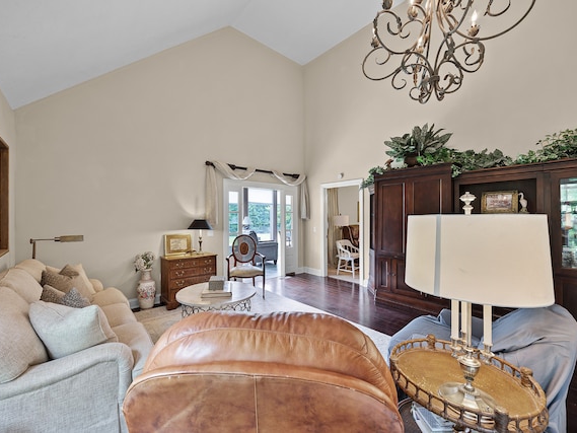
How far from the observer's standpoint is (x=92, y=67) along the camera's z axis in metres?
2.98

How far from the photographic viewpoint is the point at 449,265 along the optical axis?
0.93m

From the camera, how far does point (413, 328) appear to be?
2.11m

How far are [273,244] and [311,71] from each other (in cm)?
432

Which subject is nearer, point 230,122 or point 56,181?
point 56,181

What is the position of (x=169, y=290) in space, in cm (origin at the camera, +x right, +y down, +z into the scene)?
(-175, 108, 368)

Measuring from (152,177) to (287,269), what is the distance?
341 cm

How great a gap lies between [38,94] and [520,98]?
6.06 metres

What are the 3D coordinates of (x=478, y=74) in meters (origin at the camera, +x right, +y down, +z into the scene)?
(2.76, -2.08, 3.90)

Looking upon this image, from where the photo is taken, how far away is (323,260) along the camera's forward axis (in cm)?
590

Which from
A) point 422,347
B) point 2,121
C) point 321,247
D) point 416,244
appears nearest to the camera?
point 416,244

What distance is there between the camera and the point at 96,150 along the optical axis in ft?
11.3

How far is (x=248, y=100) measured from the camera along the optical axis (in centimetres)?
521

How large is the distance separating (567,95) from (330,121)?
11.5 feet

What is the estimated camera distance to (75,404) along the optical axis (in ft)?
4.11

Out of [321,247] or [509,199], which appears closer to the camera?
[509,199]

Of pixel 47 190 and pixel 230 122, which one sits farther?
pixel 230 122

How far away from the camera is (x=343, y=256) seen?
5977mm

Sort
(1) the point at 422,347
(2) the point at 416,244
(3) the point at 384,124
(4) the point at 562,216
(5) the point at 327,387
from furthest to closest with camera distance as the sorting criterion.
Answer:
1. (3) the point at 384,124
2. (4) the point at 562,216
3. (1) the point at 422,347
4. (2) the point at 416,244
5. (5) the point at 327,387

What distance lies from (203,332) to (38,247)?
372 cm

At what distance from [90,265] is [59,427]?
8.95 feet

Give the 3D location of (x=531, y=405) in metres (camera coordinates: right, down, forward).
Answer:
(0.91, 0.71, 1.01)

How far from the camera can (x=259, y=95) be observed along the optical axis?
17.7 feet
